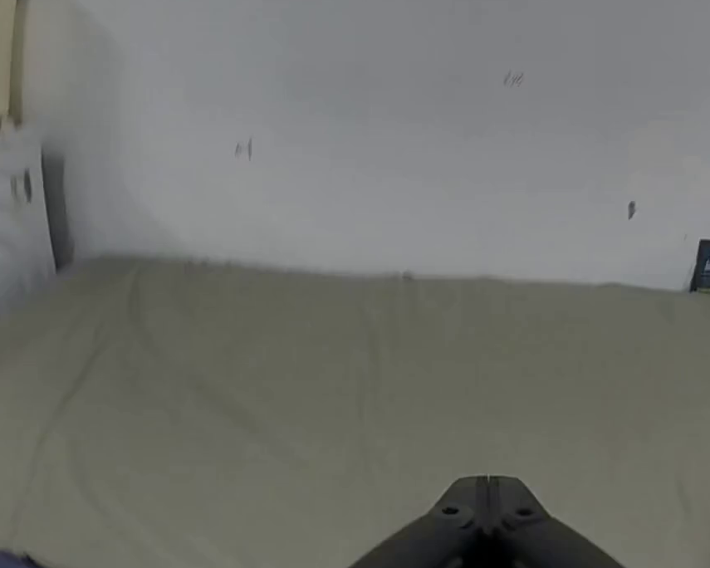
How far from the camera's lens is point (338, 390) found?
65.2 centimetres

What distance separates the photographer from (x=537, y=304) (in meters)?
0.92

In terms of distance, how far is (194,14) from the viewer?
42.19 inches

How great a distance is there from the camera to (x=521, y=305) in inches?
36.24

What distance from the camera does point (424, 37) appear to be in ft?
3.25

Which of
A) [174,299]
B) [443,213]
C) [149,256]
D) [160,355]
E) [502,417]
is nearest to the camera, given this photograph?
[502,417]

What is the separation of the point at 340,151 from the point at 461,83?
0.33 metres

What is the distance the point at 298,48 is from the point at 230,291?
584mm

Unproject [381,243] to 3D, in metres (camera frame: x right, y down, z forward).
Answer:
(0.065, -0.100, 1.178)

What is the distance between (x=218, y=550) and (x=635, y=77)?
1.20 metres

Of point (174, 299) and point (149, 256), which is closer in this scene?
point (174, 299)

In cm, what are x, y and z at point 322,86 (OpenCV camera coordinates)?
(-9.5, -46.5, 107.7)

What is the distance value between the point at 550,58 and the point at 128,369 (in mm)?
1060

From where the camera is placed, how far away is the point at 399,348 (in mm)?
767

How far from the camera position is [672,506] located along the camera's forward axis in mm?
390

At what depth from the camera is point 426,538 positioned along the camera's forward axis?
8.2cm

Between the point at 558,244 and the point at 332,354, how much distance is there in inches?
26.42

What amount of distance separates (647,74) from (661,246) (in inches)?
17.83

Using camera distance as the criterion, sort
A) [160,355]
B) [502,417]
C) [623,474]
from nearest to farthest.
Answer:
[623,474], [502,417], [160,355]

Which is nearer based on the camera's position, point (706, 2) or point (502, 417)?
point (502, 417)

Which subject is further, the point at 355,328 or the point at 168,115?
the point at 168,115

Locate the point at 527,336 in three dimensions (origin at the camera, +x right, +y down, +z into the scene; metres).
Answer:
(0.300, 0.095, 0.787)

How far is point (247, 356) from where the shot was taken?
0.74 m
